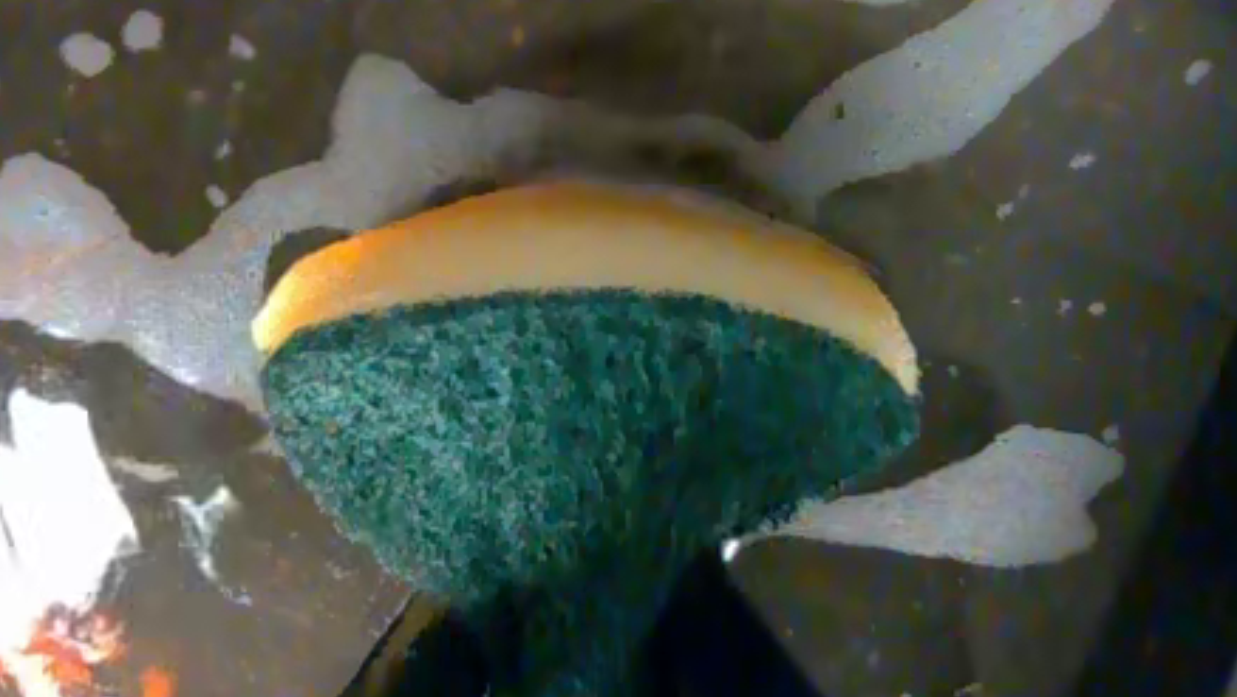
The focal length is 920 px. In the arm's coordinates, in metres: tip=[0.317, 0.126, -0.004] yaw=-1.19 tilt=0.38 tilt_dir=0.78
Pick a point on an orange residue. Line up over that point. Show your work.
Orange residue: pixel (46, 647)
Where the gripper would land: (582, 568)
Gap right in the image ~ -0.065 m
Gap up in the image ~ -0.016 m
Image right, in the arm's axes = (cos(yaw), sin(yaw)) = (cos(-1.19), sin(-1.19)) = (0.372, -0.928)
Image up, in the arm's axes = (-sin(yaw), cos(yaw)) = (0.928, 0.372)
Move = gap right * image right + gap up * image up = -0.065 * (0.372, -0.928) + (-0.016) * (0.928, 0.372) = (-0.039, 0.054) m
Target = tip + move = (0.317, 0.126) + (-0.039, 0.054) = (0.278, 0.180) m
Distance to move = sqrt((-0.039)**2 + 0.054**2) = 0.067 m
Lined up to begin with (within 0.02 m)? 0.067 >= 0.02, so no
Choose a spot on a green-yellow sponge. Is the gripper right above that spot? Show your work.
Green-yellow sponge: pixel (587, 398)
Where the gripper would land: (582, 568)
Gap right in the image ~ 0.003 m
Gap up in the image ~ 0.024 m
Image right, in the arm's axes = (cos(yaw), sin(yaw)) = (cos(-1.19), sin(-1.19)) = (0.372, -0.928)
Image up, in the arm's axes = (-sin(yaw), cos(yaw)) = (0.928, 0.372)
Move = gap right * image right + gap up * image up = 0.003 * (0.372, -0.928) + 0.024 * (0.928, 0.372) = (0.023, 0.006) m
Target = tip + move = (0.317, 0.126) + (0.023, 0.006) = (0.340, 0.132) m
Distance to move = sqrt(0.023**2 + 0.006**2) = 0.024 m
Lined up (within 0.02 m)? 0.024 >= 0.02, so no
